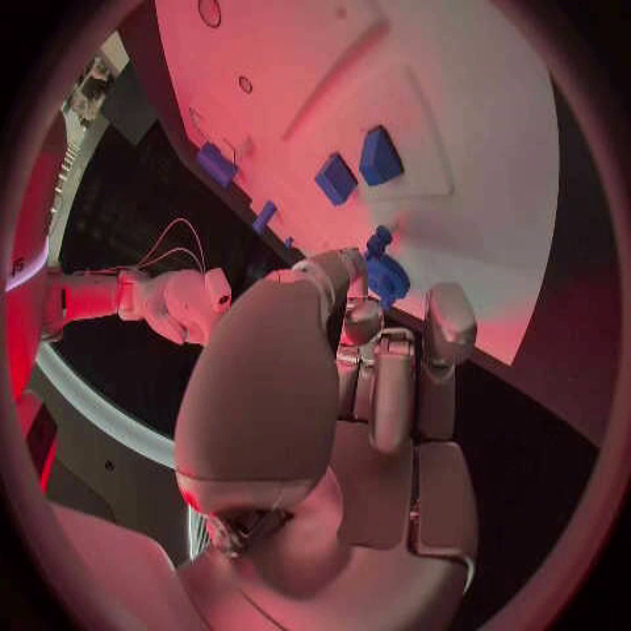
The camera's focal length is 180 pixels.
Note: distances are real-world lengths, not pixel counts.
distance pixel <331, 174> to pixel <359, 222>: 5.9 centimetres
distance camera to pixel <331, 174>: 9.3 centimetres
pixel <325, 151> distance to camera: 9.8 centimetres
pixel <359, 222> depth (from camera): 14.5 centimetres
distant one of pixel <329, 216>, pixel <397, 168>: pixel <329, 216>
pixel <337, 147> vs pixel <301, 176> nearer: pixel <337, 147>
